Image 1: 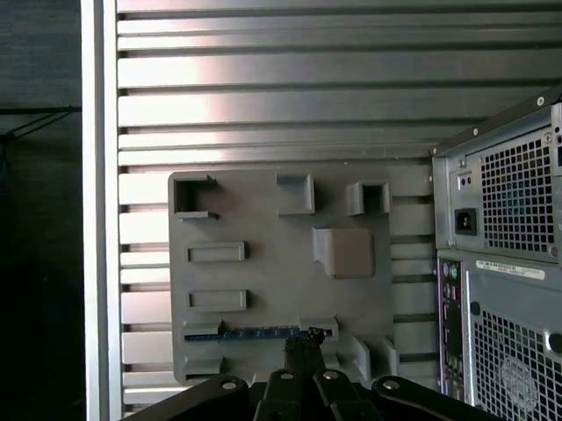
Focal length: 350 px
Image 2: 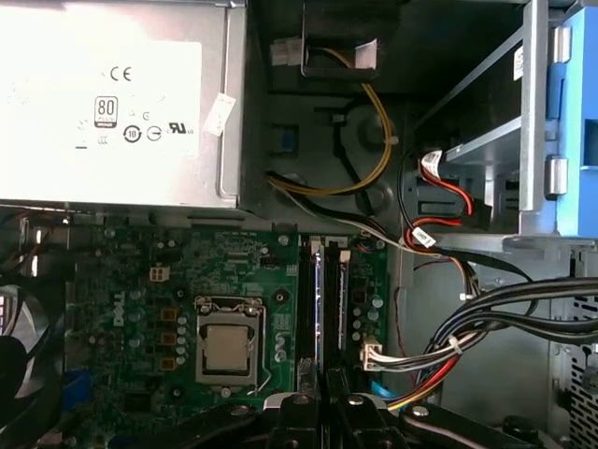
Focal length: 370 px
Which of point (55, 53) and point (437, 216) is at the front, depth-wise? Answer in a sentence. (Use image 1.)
In the comparison between point (55, 53) and point (437, 216), the closer to the camera is point (437, 216).
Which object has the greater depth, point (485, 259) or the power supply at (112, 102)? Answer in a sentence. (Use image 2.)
Out of point (485, 259) and the power supply at (112, 102), the one further from the camera is point (485, 259).
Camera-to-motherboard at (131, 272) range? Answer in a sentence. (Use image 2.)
The camera sees the motherboard at (131, 272) at a depth of 278 mm.
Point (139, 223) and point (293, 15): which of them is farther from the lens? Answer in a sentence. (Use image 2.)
For point (139, 223) versus point (293, 15), the deeper object is point (139, 223).
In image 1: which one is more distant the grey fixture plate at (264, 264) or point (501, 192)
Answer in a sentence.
Of the pair the grey fixture plate at (264, 264) and point (501, 192), the one farther out is the grey fixture plate at (264, 264).
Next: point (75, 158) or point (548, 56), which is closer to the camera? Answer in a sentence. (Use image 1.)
Between point (75, 158) and point (548, 56), the one more in the foreground is point (548, 56).
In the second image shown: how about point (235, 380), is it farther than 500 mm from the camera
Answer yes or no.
no
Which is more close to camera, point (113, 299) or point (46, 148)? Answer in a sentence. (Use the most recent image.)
From the camera's viewpoint, the closer of point (113, 299) and point (46, 148) is point (46, 148).
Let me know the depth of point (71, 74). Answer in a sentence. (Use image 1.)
Point (71, 74) is at a depth of 1209 mm.
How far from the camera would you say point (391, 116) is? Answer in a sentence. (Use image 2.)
Measured from the camera, point (391, 116) is 287 mm away.
